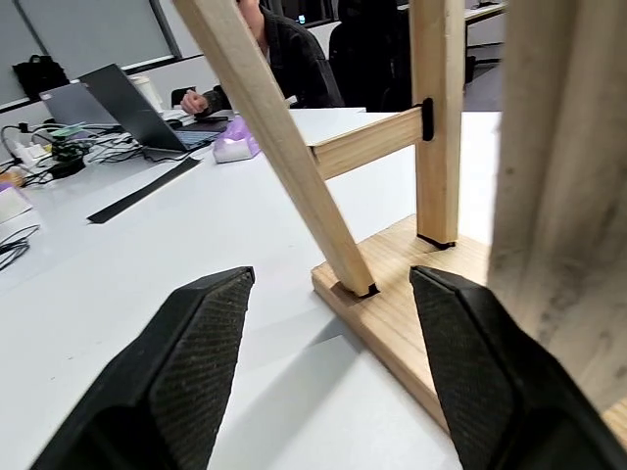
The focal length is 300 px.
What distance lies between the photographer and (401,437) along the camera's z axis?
0.18 meters

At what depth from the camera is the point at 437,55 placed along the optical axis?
0.20 m

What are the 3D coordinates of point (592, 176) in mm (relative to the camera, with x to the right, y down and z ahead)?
(53, -15, 58)

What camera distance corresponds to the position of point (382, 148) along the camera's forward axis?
20.9 cm

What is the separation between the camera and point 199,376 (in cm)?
6.5

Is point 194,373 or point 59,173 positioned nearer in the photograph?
point 194,373

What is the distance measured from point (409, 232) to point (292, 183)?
16.0 centimetres

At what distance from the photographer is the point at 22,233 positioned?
0.60 m

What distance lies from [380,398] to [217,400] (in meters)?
0.15

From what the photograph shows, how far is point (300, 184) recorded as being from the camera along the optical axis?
0.589 ft

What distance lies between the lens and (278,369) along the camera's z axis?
0.778 feet

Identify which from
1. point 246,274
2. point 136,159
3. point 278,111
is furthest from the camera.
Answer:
point 136,159

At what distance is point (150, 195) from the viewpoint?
62.2cm

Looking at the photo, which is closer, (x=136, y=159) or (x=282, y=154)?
(x=282, y=154)

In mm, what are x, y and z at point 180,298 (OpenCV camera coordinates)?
(-34, 10, 70)

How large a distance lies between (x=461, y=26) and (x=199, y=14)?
0.526ft

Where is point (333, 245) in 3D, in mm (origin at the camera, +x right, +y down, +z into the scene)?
(8, -6, 206)

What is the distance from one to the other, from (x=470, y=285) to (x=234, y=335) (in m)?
0.07

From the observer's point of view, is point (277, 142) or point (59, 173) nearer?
point (277, 142)

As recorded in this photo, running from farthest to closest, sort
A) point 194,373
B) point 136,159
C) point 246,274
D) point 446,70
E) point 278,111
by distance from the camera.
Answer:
point 136,159 > point 446,70 > point 278,111 > point 246,274 > point 194,373

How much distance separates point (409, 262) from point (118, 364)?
238mm

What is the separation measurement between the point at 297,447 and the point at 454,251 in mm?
198

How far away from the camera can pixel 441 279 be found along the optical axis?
82 mm
